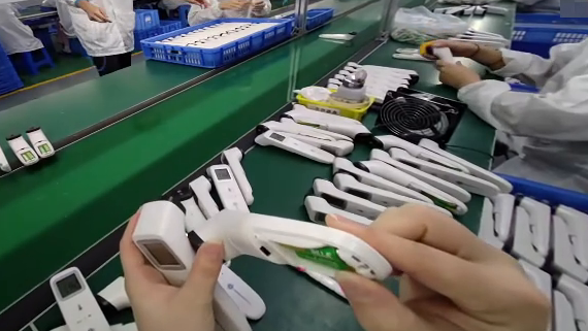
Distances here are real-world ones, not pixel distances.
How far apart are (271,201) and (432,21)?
1208 millimetres

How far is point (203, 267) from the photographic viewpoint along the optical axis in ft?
0.81

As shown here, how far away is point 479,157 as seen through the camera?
0.81 meters

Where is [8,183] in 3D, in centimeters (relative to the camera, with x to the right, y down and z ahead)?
(-54.8, 7.7, 54.0)

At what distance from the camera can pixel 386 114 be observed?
77.4 cm

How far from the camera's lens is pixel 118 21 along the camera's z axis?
140.2 cm

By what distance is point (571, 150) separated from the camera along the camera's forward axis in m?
0.93

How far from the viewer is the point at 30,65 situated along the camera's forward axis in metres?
2.42

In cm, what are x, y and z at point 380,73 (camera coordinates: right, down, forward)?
(25.7, -36.4, 107.1)

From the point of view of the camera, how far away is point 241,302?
1.438ft

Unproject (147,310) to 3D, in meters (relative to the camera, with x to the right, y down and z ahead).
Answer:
(-0.098, 0.129, 0.240)

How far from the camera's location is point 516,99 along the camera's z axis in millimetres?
822

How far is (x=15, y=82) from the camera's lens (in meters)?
2.19
